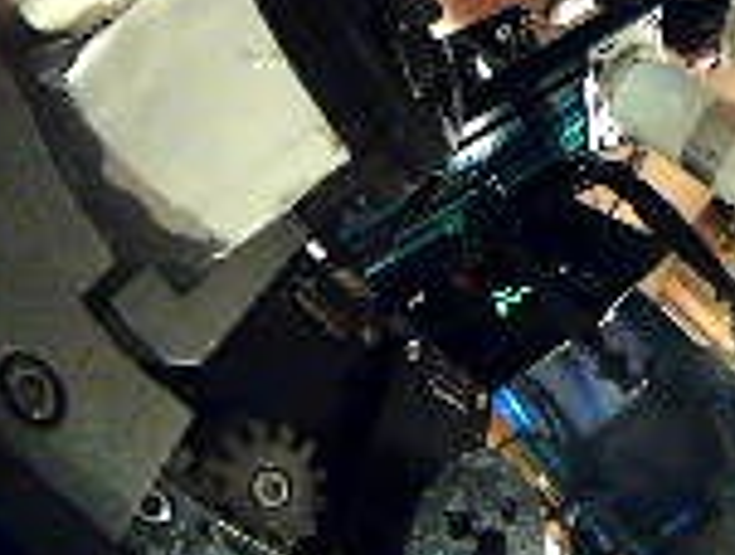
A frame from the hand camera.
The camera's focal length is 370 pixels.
i need the depth for the surface at (x=474, y=348)
I need it in inches. Reply in plain English.
Answer: 17.8 inches.
i need the depth for the surface at (x=459, y=167)
I need it in inches. Reply in plain English.
Answer: 13.9 inches.
i need the depth for the surface at (x=610, y=255)
I need it in inches. Reply in plain English.
Answer: 15.1 inches.
i need the depth for the surface at (x=430, y=323)
I need it in inches. Reply in plain English.
Answer: 20.7 inches.
i need the depth for the surface at (x=469, y=231)
I need it in inches. Reply in plain English.
Answer: 17.4 inches.
i need the depth for the surface at (x=498, y=323)
I need it in inches. Reply in plain English.
Answer: 17.8 inches.
distance camera the surface at (x=586, y=148)
I need it in inches. Reply in plain English.
Answer: 15.4 inches from the camera.
